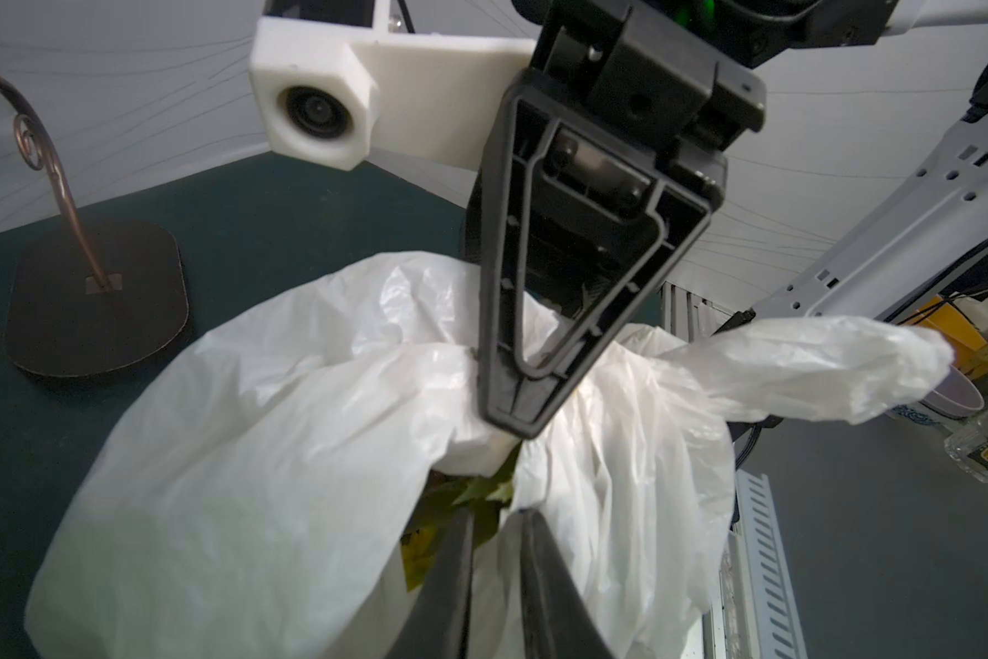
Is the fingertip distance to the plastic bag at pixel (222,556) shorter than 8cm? yes
